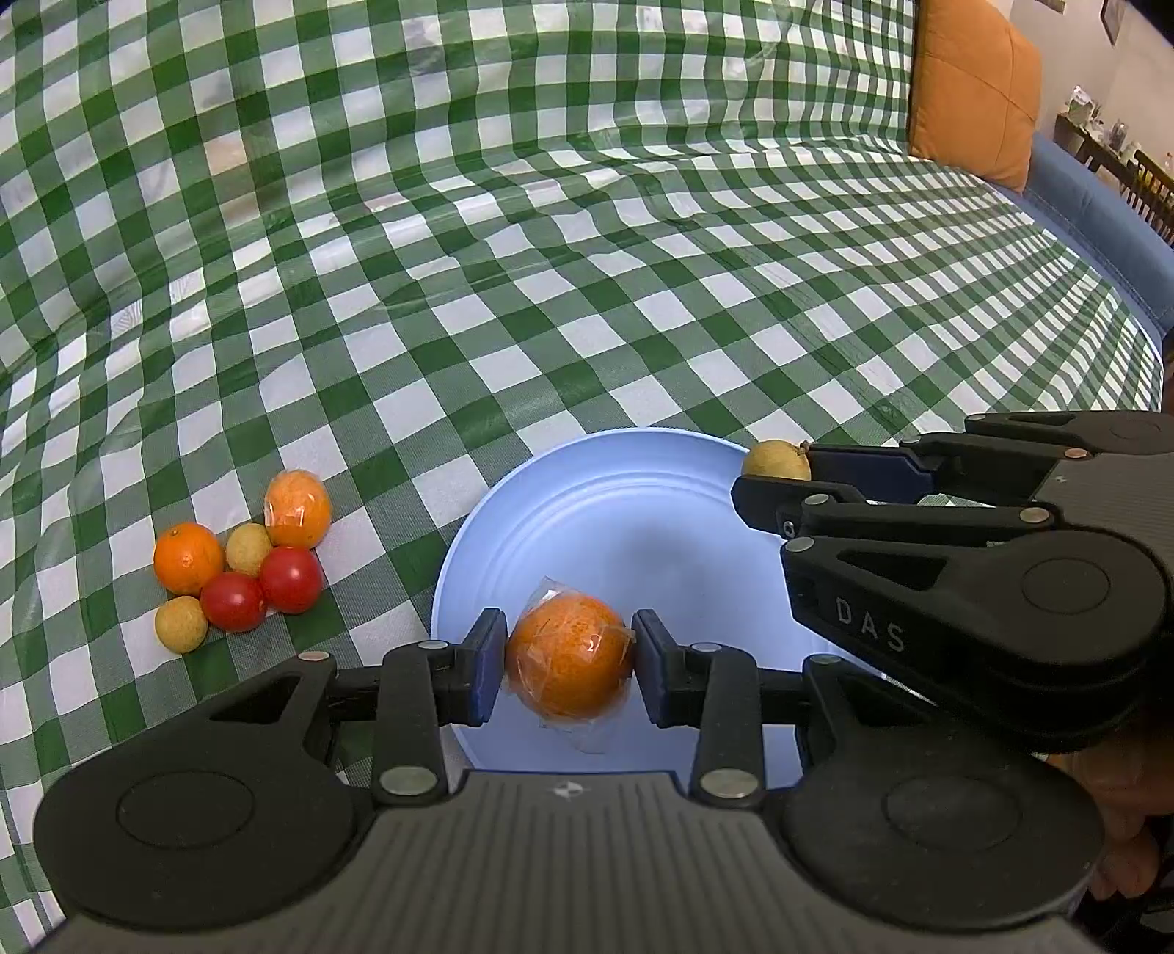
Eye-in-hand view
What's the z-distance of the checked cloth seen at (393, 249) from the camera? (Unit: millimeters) About 371 mm
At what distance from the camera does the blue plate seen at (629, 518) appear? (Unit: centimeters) About 26.5 cm
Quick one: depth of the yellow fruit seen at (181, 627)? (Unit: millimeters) About 199 mm
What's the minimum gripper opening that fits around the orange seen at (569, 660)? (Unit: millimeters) About 33 mm
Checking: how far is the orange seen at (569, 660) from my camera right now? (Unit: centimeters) About 13.3 cm
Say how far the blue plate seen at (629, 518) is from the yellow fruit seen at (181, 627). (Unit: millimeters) About 225 mm
